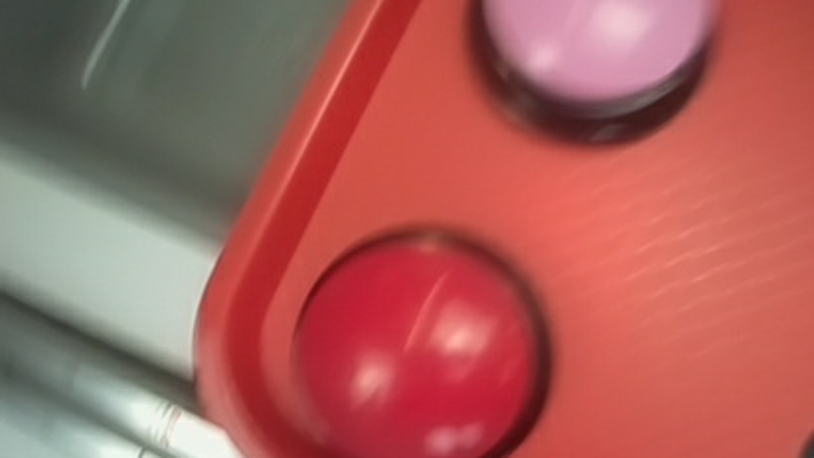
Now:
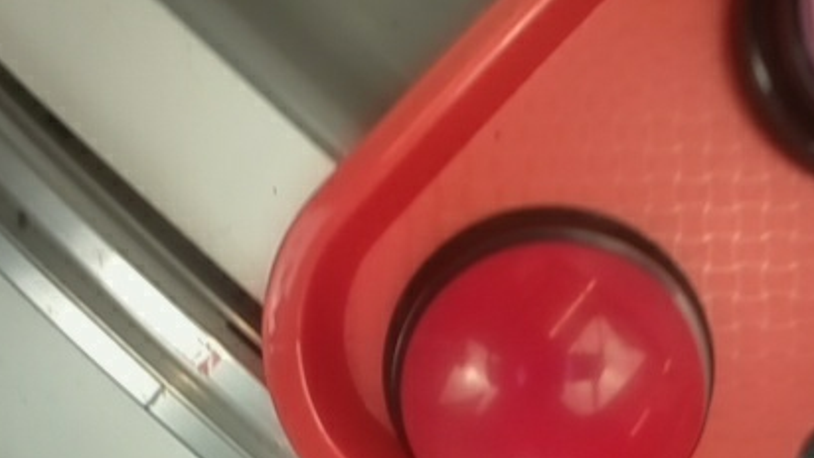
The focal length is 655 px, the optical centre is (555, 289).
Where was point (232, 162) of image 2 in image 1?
[152, 285]
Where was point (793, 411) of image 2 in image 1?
[630, 328]
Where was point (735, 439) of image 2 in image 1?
[594, 364]
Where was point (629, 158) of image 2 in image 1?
[436, 183]
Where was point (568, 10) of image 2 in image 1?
[353, 96]
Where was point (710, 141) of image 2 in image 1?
[491, 151]
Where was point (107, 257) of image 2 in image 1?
[76, 378]
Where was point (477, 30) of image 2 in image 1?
[290, 130]
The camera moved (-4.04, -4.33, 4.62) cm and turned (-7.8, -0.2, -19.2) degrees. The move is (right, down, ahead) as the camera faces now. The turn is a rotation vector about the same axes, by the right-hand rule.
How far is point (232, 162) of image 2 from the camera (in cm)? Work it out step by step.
Same point in image 1: (152, 285)
Lens distortion: too large to triangulate
Depth ≈ 17.4 cm
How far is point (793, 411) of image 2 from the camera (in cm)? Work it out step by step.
Same point in image 1: (630, 328)
Lens distortion: small
Without the rotation = (630, 328) rotated by (7.8, 0.2, 19.2) degrees = (630, 263)
Shift in x = 630 − 793 = -163 px
Pixels from centre = 630 − 555 = 75 px
Depth = (focal length × move right − pixels from centre × move ahead) ÷ shift = (655 × (-4.04) − 75 × 4.62) ÷ (-163) = (-2646.2 − 346.5) ÷ (-163) = -2992.7 ÷ (-163) = 18.4 cm
